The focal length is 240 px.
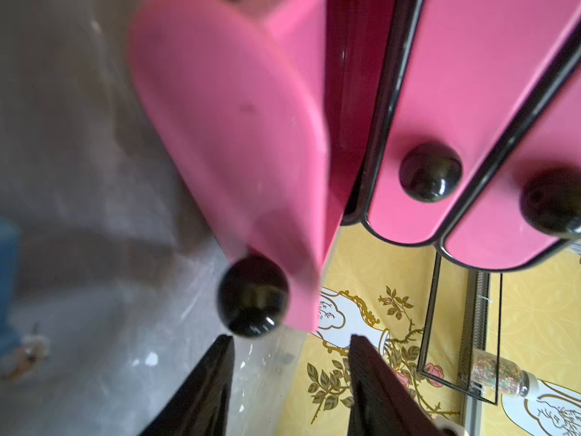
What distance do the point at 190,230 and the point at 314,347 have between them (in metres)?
0.665

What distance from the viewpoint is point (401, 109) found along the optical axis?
126mm

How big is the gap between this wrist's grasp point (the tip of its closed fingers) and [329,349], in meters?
0.647

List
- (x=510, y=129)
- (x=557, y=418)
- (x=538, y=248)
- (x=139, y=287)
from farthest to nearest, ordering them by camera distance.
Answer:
(x=557, y=418) > (x=538, y=248) > (x=510, y=129) > (x=139, y=287)

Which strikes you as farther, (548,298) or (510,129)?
(548,298)

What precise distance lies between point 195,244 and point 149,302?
0.028 meters

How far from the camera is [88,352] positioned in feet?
0.247

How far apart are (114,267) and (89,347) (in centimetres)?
2.4

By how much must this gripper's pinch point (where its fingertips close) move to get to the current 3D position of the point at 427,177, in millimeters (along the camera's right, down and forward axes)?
(71, -68, 29)

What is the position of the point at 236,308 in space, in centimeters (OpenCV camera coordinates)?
(-2.1, 3.2, 9.4)

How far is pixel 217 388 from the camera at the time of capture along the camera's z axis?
8.5 centimetres

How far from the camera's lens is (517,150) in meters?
0.119

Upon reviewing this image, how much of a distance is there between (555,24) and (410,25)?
1.82 inches

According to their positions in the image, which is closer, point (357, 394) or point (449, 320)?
point (357, 394)

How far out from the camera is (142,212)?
8.0 cm

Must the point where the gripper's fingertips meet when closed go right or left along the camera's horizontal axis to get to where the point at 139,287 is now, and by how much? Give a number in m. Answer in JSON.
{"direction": "left", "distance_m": 0.053}

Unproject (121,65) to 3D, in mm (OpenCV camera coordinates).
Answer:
(-43, -36, 61)

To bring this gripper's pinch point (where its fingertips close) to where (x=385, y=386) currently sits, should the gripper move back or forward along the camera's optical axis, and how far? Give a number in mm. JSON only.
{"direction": "back", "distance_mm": 28}

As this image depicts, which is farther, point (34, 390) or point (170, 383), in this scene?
point (170, 383)

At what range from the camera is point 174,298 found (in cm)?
10.7

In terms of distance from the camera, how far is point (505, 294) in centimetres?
67.1

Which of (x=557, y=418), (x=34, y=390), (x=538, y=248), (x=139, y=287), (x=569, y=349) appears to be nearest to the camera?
(x=34, y=390)

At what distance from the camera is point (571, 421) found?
55.2 centimetres

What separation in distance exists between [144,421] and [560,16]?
21.9 centimetres

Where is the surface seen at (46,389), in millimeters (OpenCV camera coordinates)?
(-67, 44, 67)

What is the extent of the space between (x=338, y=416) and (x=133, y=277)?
2.302ft

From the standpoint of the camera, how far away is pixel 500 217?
154mm
